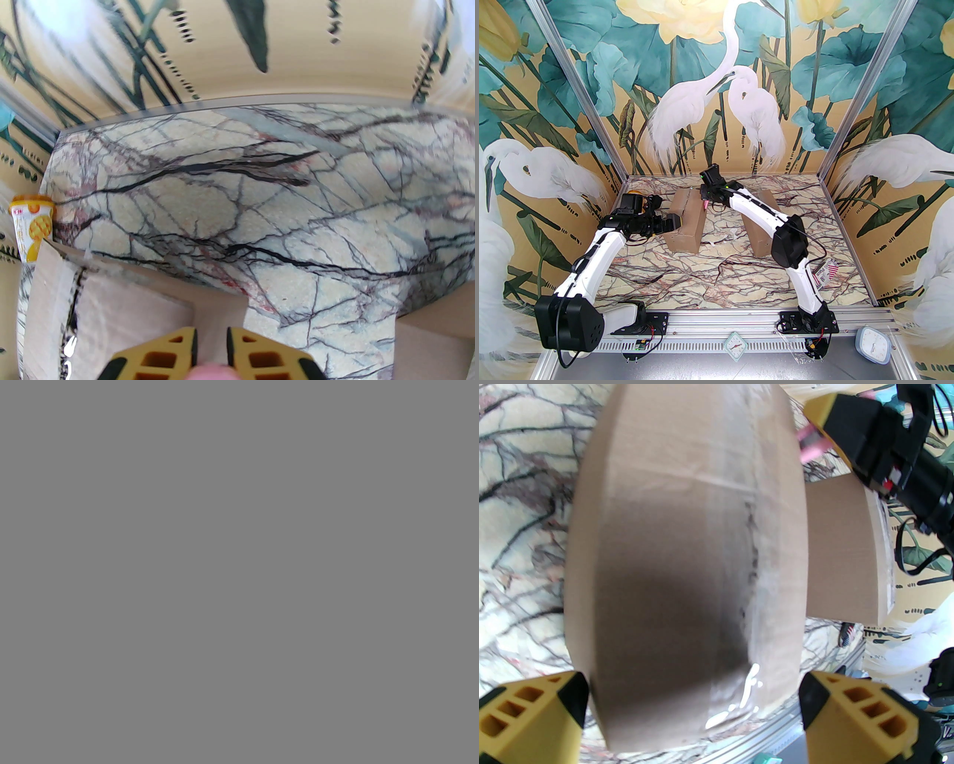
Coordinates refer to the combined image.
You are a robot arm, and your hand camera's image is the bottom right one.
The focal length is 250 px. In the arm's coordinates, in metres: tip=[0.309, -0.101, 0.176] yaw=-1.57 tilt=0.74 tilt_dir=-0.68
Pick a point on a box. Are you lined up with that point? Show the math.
Box: pixel (671, 540)
Where the gripper would land if lowered straight down: (680, 680)
Offset right in the image ≈ -0.007 m
Offset up in the image ≈ 0.054 m
Image right, in the arm's axes = (cos(yaw), sin(yaw)) = (cos(-1.57), sin(-1.57)) = (0.001, -1.000)
Image up, in the arm's axes = (-sin(yaw), cos(yaw)) = (1.000, 0.001)
Move = offset right × image right + offset up × image up = -0.007 × (0.001, -1.000) + 0.054 × (1.000, 0.001) = (0.054, 0.007) m
Goal = tip + move = (0.309, -0.101) + (0.054, 0.007) = (0.363, -0.094) m
Distance to move = √(0.054² + 0.007²) = 0.054 m
Lined up (within 0.02 m)? 0.054 ≥ 0.02, so no
